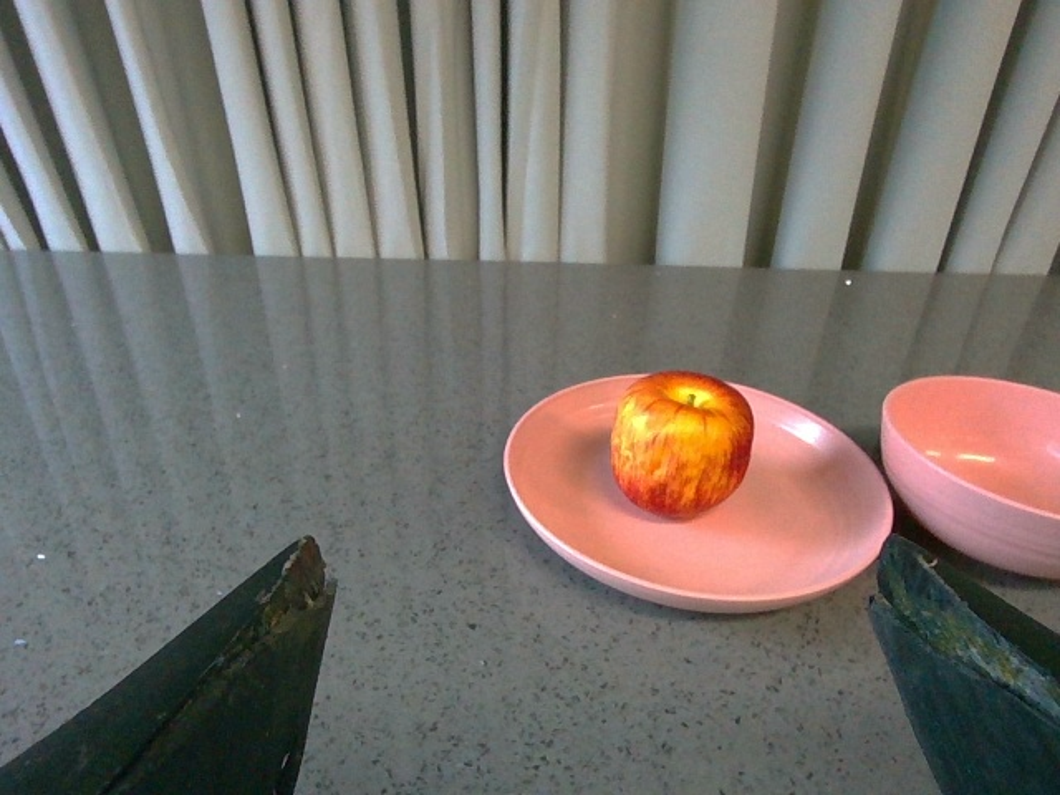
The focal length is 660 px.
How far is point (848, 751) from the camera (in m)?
0.235
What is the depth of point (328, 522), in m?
0.342
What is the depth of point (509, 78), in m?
0.643
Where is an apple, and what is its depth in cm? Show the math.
Location: (683, 431)
Edges: (666, 515), (695, 372)
Span in the image = √((695 − 666)² + (515 − 372)²) = 146 px
True span ≈ 7.4 cm
Depth = focal length × true span ÷ span in the image = 660 × 7.4 ÷ 146 = 33.5 cm
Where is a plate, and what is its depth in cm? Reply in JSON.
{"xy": [804, 525], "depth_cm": 33.5}
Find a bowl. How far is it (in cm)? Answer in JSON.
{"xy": [969, 443], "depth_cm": 37.5}
